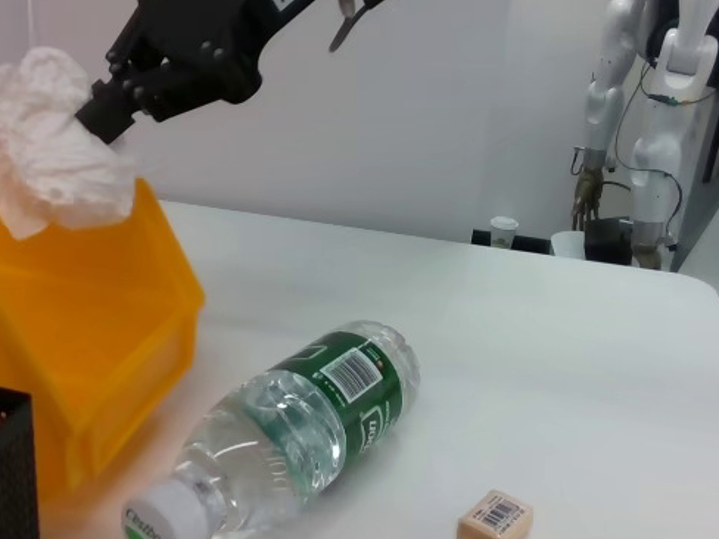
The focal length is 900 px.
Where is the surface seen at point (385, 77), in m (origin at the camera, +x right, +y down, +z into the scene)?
(0.021, -0.159, 0.744)

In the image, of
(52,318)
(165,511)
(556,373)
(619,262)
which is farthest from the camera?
(619,262)

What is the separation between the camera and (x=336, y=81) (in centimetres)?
75.0

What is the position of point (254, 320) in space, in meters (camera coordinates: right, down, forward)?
(-0.069, 0.034, 0.590)

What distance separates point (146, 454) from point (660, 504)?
254mm

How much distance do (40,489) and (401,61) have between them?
48.1cm

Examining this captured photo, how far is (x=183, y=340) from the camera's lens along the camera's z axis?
0.46 metres

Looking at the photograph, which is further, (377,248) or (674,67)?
(674,67)

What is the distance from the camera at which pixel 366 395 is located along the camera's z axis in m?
0.42

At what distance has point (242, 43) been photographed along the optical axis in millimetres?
417

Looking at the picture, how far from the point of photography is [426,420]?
49.5 centimetres

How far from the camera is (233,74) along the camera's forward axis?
41.3 cm

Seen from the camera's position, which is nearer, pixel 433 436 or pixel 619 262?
pixel 433 436

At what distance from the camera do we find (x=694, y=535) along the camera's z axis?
0.42 metres

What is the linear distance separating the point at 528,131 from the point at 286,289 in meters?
2.05

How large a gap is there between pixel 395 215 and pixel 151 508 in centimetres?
48.5

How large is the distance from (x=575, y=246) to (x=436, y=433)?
6.035 ft

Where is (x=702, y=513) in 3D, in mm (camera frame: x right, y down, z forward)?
(166, 119, 442)

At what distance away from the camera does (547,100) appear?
2532mm

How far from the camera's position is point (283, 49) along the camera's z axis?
29.39 inches

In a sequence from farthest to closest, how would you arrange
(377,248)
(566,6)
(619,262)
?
(566,6)
(619,262)
(377,248)

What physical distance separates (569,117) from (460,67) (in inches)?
74.35
